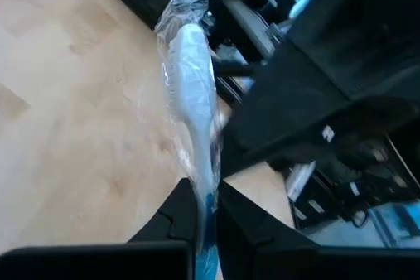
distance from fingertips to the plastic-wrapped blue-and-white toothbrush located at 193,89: 4cm
